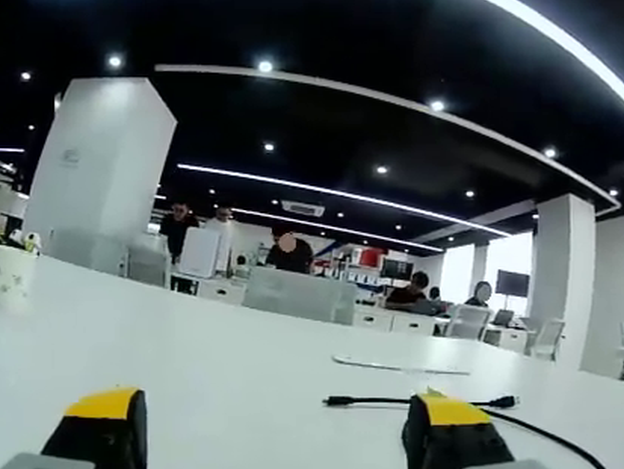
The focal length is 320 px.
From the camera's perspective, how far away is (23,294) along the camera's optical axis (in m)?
0.302

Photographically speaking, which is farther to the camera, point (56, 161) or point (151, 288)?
point (56, 161)

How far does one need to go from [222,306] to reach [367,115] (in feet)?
10.414

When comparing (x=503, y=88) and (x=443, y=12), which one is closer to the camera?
(x=443, y=12)

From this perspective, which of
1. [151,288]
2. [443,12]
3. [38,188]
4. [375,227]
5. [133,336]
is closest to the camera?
[133,336]

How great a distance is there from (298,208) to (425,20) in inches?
150.75

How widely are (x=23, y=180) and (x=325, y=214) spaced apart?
15.062ft

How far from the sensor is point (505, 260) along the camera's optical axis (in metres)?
5.922

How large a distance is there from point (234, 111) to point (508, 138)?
10.875ft

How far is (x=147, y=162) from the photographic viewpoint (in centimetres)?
304.7

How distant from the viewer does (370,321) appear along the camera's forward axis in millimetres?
2507

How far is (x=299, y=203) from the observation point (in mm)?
5432

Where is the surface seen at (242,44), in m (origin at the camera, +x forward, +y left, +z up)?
(2.602, 0.608, 1.819)

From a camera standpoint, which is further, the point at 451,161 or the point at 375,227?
the point at 375,227

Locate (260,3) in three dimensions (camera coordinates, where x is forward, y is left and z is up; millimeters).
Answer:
(2076, 351, 1884)

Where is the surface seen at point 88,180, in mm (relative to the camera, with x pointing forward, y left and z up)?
(2367, 2030, 514)

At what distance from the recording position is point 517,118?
2.786 metres

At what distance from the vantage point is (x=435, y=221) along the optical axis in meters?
5.802

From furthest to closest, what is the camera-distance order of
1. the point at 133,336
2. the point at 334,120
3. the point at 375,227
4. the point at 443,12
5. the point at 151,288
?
the point at 375,227, the point at 334,120, the point at 443,12, the point at 151,288, the point at 133,336

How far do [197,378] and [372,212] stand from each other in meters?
5.476

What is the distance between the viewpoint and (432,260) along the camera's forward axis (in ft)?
19.495

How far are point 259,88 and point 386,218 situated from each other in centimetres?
331.9

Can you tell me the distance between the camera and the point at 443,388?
0.443 meters
